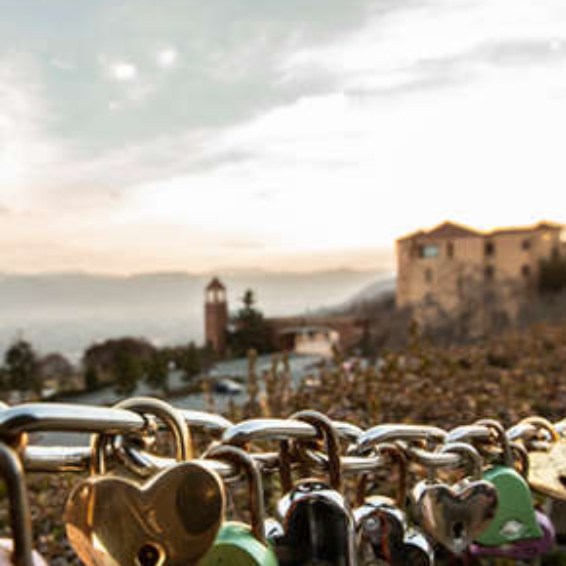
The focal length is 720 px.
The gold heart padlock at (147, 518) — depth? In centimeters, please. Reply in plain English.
Seen from the camera, the gold heart padlock at (147, 518) lies at a depth of 22.3 centimeters.
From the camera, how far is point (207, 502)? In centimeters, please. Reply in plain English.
From the viewpoint of this photo, point (207, 502) is 22.1 centimeters away.
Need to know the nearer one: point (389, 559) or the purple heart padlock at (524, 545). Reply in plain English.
The nearer to the camera, of point (389, 559) and the purple heart padlock at (524, 545), is point (389, 559).
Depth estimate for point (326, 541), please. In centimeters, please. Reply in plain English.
Along the camera's viewing axis, point (326, 541) is 27.0 centimeters out.
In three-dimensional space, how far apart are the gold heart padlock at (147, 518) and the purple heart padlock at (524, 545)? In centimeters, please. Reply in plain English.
The distance of the gold heart padlock at (147, 518) from the purple heart padlock at (524, 545) is about 24.2 centimeters.
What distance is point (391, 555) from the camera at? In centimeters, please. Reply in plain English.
The distance from the camera to point (391, 555) is 29.3 centimeters.
